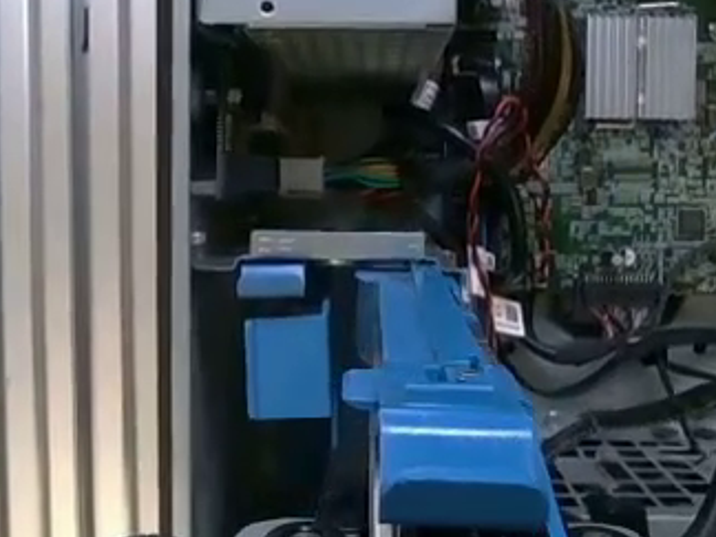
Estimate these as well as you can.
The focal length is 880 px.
Query: Given 770 millimetres, is the point at (650, 62) nearer the camera than that? True or false?
Result: true
Query: Now find how far the point at (604, 317) is from the point at (334, 16). Reply in plain English.
Result: Around 198 millimetres.
Query: The blue carrier at (458, 516) is less than 250 millimetres from camera, true? True or false?
Result: true
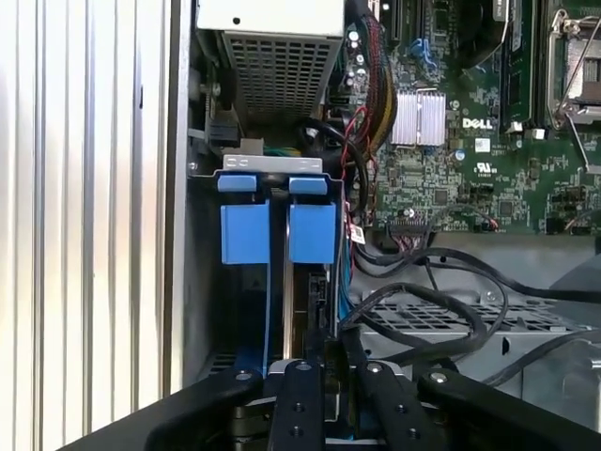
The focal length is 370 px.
Query: Given 71 millimetres, is the disk at (312, 234) nearer the camera than that? True or false?
Result: false
Query: Now find how far the point at (540, 144) is from the disk at (312, 234). Reply in plain English.
Result: Around 263 millimetres.
Query: The point at (540, 144) is less than 200 millimetres from camera, true? True or false?
Result: false
